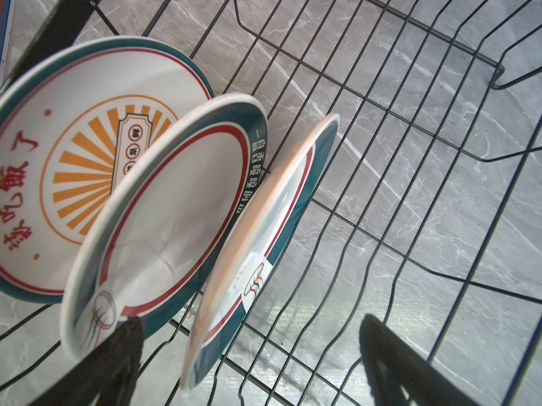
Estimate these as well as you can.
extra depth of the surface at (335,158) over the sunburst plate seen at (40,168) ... 6.0 inches
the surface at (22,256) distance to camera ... 4.4 inches
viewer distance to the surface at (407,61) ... 10.9 inches
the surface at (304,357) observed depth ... 9.5 inches
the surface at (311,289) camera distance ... 9.8 inches
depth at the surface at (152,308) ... 6.5 inches
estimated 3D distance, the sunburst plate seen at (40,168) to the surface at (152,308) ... 4.4 inches
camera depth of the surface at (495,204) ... 10.5 inches
